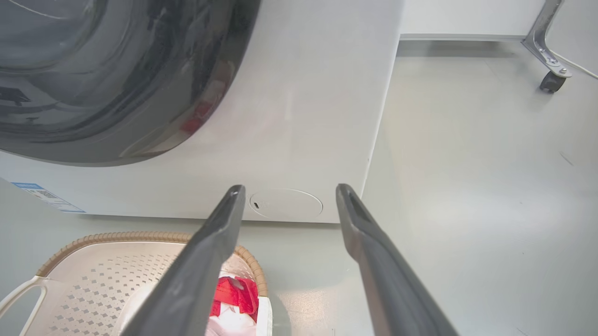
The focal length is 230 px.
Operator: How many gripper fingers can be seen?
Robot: Two gripper fingers
Operator: What's the difference between how far the caster at pixel column 551, row 79 is and how far the spot at column 535, row 206 is from the camera? (Unit: millimetres) Return JSON.
Robot: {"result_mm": 170}
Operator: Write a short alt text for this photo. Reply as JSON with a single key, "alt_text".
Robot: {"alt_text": "Two gripper fingers above a pale floor, in front of a white appliance with a round dark door and a laundry basket."}
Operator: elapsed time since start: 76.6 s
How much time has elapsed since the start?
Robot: 76.6 seconds have elapsed since the start.
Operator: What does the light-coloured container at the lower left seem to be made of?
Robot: It seems to be made of plastic.
